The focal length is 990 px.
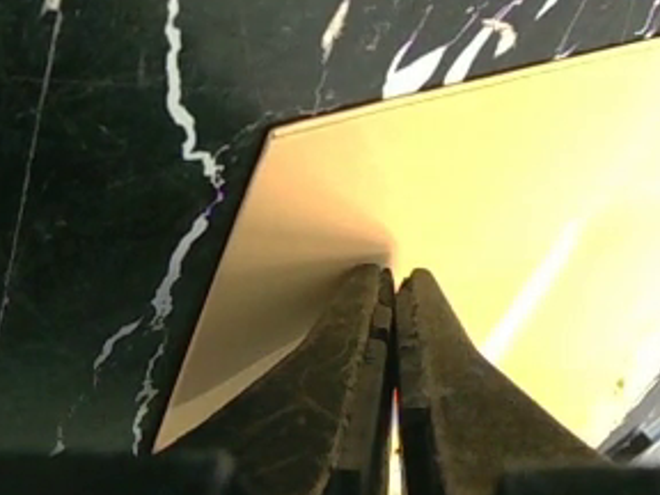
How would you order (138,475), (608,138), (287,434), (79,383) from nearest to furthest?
(138,475) → (287,434) → (79,383) → (608,138)

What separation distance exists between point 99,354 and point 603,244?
5.13 inches

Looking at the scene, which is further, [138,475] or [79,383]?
[79,383]

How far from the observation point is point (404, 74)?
11.6 cm

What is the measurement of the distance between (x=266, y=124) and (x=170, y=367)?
40 millimetres

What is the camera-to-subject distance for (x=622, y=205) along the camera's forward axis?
203mm

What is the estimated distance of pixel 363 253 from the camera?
14.0 centimetres

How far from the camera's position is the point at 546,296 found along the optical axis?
0.213 meters

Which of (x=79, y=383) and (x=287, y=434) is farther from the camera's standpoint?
(x=79, y=383)

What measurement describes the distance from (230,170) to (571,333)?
16.3 centimetres

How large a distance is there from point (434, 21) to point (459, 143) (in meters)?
0.027

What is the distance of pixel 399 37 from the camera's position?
109 millimetres

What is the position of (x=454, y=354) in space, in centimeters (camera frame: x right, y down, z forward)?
(1.3, 1.1, 10.5)

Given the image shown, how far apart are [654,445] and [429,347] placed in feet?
2.040

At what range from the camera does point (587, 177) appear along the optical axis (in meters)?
0.179

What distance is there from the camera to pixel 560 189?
0.173 metres

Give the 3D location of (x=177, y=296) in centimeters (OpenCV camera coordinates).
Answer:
(-1.8, 0.6, 11.9)

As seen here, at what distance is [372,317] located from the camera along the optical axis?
0.389ft

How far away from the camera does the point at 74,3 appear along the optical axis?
0.077 metres

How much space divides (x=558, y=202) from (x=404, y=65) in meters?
0.072

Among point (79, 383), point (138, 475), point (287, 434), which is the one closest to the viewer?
point (138, 475)

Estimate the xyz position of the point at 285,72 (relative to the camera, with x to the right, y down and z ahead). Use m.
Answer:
(-0.004, -0.018, 0.100)
